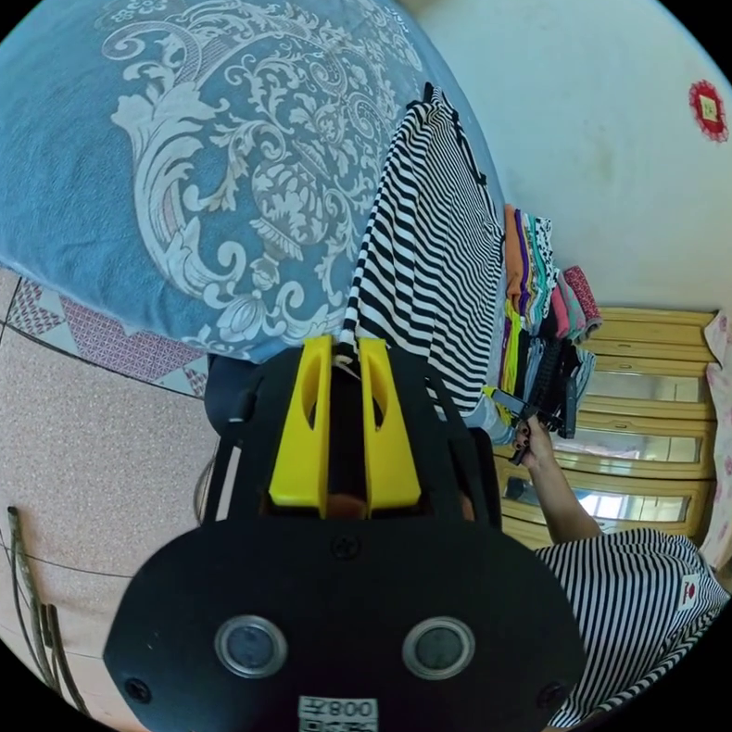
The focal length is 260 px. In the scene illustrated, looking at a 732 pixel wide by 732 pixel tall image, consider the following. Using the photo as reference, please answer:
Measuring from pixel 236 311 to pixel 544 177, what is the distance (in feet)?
6.831

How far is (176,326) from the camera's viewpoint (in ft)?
0.731

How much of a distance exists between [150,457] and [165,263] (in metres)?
1.082

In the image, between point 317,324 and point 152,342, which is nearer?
point 317,324

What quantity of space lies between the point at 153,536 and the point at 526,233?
268.4cm

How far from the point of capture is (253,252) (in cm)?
23.3

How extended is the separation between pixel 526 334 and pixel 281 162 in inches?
65.36

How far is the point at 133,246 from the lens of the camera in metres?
0.148

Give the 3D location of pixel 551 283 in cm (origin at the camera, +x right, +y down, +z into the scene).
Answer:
(109.9, -46.2, 126.7)

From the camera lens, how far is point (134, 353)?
745 millimetres

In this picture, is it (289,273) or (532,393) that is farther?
(532,393)

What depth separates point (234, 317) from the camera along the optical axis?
244mm

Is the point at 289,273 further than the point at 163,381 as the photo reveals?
No

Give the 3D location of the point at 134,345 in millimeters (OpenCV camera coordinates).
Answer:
(-872, -66, 740)

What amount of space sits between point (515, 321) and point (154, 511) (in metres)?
2.119

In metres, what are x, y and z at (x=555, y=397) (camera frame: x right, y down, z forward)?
(1.463, 0.263, 1.717)

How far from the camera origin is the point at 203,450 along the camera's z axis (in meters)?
1.021

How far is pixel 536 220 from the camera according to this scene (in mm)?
1353

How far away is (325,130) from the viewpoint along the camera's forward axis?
0.289 m

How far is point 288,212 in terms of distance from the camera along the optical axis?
0.854ft

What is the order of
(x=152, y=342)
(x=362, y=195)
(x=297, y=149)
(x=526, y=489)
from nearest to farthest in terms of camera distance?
(x=297, y=149) → (x=362, y=195) → (x=152, y=342) → (x=526, y=489)

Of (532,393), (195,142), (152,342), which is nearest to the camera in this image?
(195,142)

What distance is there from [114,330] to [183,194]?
2.972 ft
